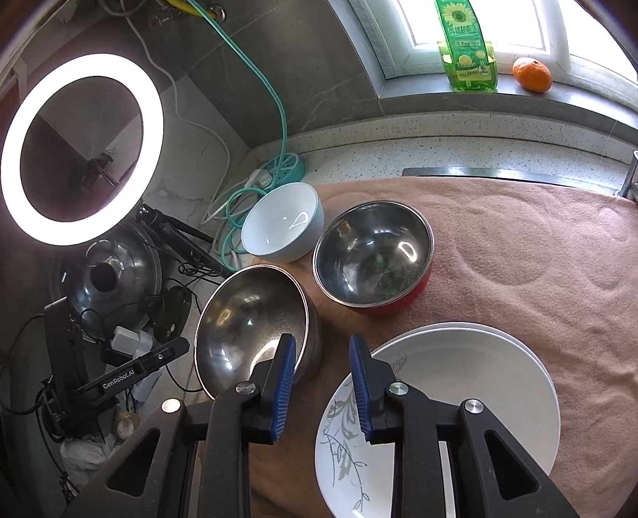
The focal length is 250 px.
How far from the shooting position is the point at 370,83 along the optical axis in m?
0.352

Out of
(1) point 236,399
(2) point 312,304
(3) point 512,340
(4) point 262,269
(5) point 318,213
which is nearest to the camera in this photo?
(1) point 236,399

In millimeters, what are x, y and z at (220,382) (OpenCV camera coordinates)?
(-100, 123, 216)

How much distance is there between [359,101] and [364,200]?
8.86 inches

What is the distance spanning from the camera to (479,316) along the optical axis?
0.613 feet

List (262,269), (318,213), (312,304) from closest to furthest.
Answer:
(312,304) → (262,269) → (318,213)

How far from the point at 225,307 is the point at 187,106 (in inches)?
18.26

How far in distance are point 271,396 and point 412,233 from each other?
0.193 metres

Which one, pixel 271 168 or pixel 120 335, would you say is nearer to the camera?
pixel 120 335

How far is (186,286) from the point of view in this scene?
1.576ft

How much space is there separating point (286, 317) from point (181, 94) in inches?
20.72

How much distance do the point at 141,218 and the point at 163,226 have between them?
0.136ft

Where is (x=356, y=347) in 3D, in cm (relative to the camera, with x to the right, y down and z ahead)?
(1.6, 3.8, 10.4)

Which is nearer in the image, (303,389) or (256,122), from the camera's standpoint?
(303,389)

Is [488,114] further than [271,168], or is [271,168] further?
[271,168]

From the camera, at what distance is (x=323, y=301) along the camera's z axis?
274 mm

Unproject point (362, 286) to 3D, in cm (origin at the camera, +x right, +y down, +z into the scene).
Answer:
(4.2, 2.6, 24.0)

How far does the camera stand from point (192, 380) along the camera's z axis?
348mm

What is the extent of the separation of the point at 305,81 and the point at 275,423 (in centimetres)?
50.1

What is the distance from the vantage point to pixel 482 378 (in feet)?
0.483

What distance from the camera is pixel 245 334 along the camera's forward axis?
0.253m

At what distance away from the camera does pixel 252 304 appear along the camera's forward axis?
259 mm

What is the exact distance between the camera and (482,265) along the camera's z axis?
21.1 cm
